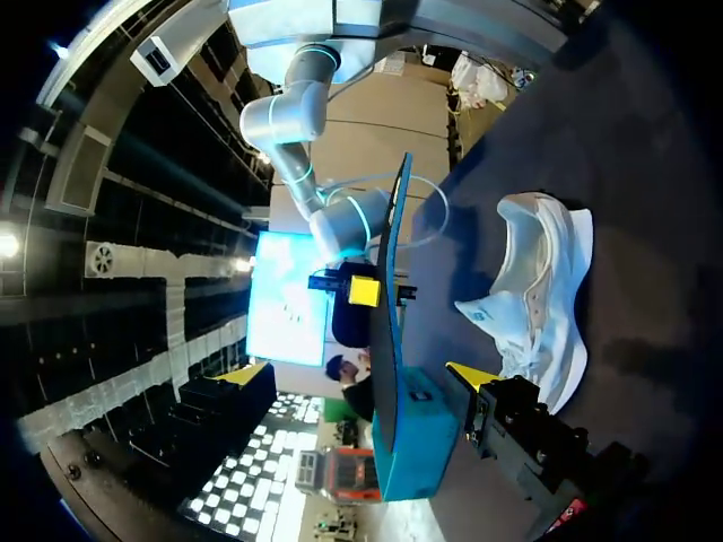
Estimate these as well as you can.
> I need to know: is point (447, 357) nearer the camera than point (282, 130) is? Yes or no?
no
> What distance separates point (462, 306) from the camera?
21.5 centimeters
> Point (282, 130) is how far from point (447, 357)?
66.7 centimeters
> Please tell me the depth of point (295, 158) as seen from the camera.
55.1 centimeters
